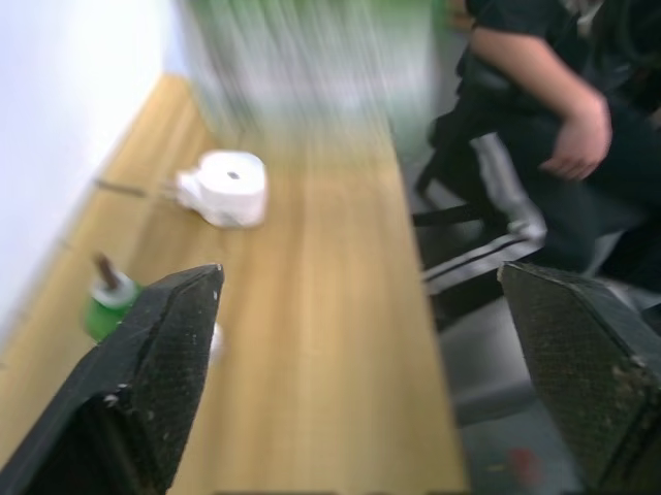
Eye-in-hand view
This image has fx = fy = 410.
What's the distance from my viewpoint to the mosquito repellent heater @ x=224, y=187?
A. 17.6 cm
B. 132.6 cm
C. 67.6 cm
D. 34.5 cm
D
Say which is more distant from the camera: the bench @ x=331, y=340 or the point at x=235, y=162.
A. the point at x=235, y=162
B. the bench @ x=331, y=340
A
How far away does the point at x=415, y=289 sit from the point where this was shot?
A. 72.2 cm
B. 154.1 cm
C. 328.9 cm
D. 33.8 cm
D
